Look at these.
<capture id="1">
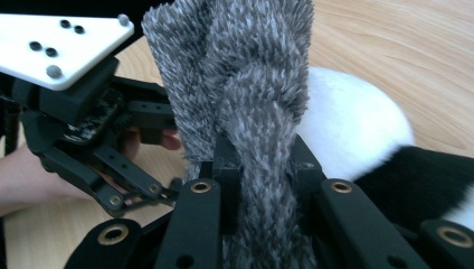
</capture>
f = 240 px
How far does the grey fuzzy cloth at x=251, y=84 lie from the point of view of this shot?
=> 3.2 in
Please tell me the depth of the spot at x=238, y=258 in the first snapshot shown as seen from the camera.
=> 2.9 in
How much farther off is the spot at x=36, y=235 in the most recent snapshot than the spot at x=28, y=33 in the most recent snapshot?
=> 5.6 in
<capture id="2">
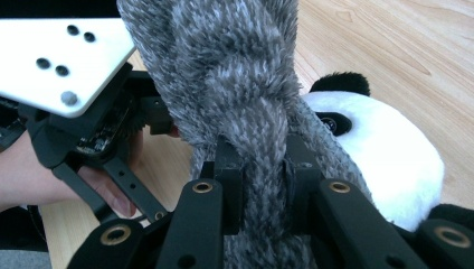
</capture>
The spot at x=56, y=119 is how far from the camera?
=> 5.0 in
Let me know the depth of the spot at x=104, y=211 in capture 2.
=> 5.2 in
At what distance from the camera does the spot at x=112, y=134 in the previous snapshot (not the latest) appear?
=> 6.4 in
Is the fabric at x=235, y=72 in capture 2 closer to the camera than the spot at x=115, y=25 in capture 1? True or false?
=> true
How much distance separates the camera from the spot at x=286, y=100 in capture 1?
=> 3.3 in
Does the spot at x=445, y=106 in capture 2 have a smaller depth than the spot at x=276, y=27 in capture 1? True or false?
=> false
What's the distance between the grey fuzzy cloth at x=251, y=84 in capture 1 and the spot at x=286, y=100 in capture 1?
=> 0.5 in
